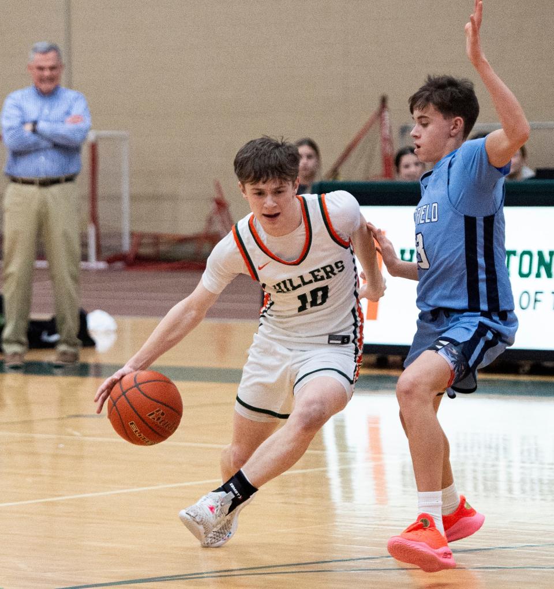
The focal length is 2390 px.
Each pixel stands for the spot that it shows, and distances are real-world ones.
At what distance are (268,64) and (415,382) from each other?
30.0 m

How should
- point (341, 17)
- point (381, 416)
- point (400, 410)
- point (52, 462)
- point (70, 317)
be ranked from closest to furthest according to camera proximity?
point (400, 410)
point (52, 462)
point (381, 416)
point (70, 317)
point (341, 17)

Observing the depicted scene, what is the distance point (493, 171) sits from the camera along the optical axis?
26.8ft

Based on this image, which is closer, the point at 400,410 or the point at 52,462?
the point at 400,410

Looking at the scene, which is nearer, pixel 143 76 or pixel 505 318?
pixel 505 318

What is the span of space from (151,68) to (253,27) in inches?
95.1

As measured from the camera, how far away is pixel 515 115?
7797 millimetres

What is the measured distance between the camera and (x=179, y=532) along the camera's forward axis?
9.02 meters

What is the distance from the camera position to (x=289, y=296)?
8.84 metres

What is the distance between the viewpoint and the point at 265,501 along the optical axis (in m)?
10.1

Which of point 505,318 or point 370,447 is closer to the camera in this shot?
point 505,318

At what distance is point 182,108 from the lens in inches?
1544

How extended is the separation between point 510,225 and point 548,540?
29.0ft

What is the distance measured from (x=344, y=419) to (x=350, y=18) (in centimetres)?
2204

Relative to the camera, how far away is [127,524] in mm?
9203

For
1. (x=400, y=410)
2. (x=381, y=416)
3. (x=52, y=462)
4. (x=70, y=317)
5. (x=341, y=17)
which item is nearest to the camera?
(x=400, y=410)

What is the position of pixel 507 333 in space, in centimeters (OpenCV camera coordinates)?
(80, 13, 832)

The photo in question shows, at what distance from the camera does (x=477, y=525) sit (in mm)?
8664

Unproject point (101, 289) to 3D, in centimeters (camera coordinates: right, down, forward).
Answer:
(-234, -7, 3187)

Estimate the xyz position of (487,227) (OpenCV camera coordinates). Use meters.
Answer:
(0.73, -0.24, 8.33)

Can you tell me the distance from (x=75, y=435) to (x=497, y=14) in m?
21.1

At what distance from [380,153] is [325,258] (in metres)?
27.2

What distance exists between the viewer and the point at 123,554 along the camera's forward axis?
8.27 metres
